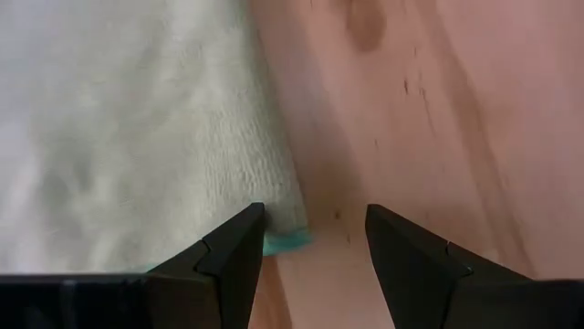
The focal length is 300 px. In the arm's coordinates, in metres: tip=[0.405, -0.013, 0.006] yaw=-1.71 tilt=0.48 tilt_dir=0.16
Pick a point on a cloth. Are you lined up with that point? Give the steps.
Cloth: pixel (144, 150)
Going straight down, the gripper lands at: (323, 217)
Offset right in the image ≈ -0.077 m
Offset up in the image ≈ 0.029 m
Image right, in the arm's axes = (cos(yaw), sin(yaw)) = (cos(-1.71), sin(-1.71)) = (-0.139, -0.990)
Image up, in the arm's axes = (-sin(yaw), cos(yaw)) = (0.990, -0.139)
Move = offset right × image right + offset up × image up = -0.077 × (-0.139, -0.990) + 0.029 × (0.990, -0.139) = (0.039, 0.072) m
New position = tip + move = (0.405, -0.013) + (0.039, 0.072) = (0.444, 0.059) m
Distance to move = √(0.039² + 0.072²) = 0.082 m
Lined up (within 0.02 m)? 0.082 ≥ 0.02, so no
